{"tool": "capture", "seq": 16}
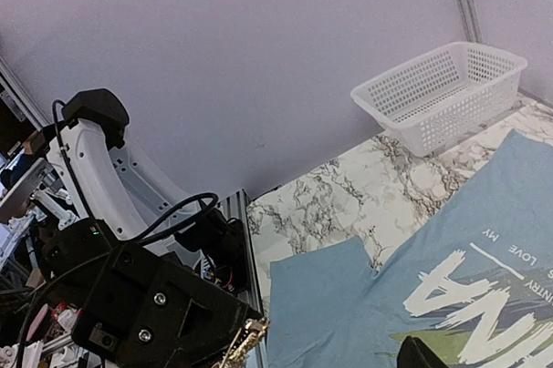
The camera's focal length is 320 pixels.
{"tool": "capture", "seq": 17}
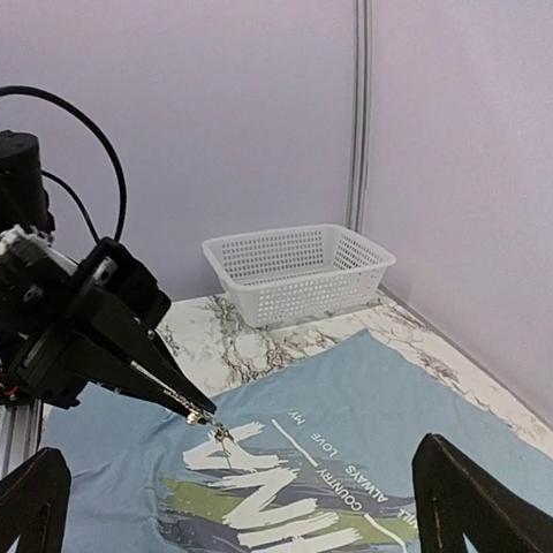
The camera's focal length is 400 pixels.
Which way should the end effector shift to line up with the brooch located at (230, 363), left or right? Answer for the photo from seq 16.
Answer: Left
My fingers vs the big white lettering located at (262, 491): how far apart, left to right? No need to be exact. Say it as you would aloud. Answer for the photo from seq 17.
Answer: Four centimetres right
